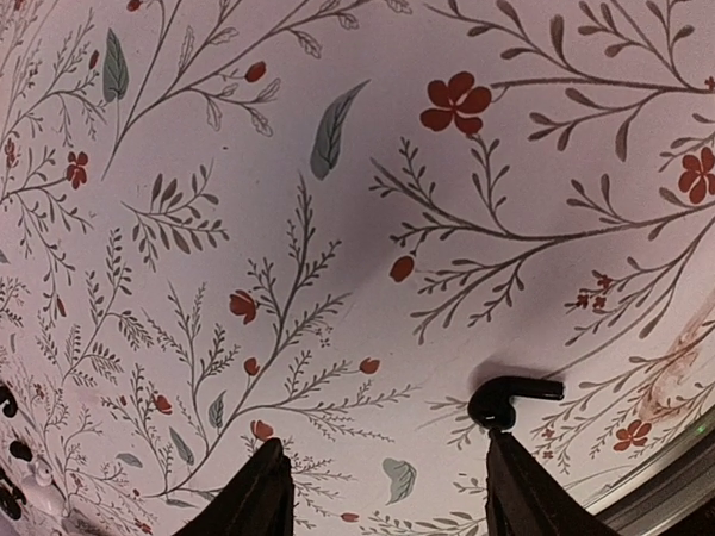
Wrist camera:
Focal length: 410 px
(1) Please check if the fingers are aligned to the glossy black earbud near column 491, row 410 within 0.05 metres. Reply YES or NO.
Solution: YES
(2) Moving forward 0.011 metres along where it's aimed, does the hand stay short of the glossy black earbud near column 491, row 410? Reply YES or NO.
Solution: YES
